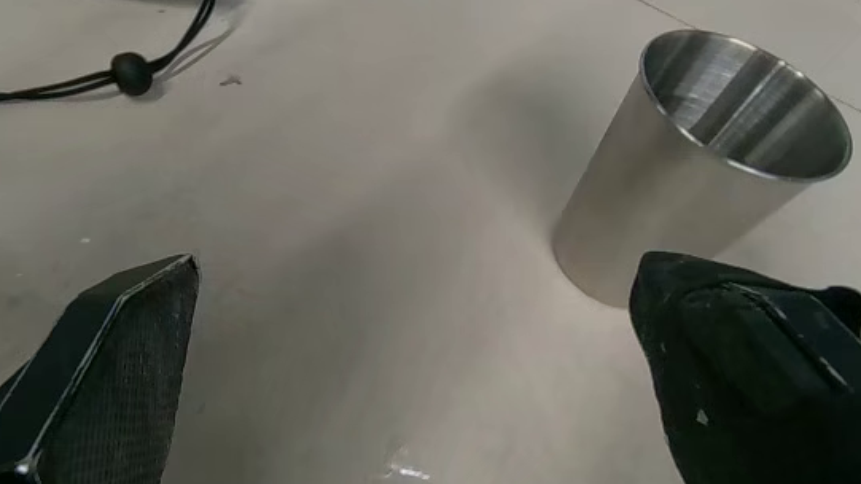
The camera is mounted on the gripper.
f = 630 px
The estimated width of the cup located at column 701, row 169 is 56 millimeters.
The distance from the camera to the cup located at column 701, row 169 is 167 millimeters.
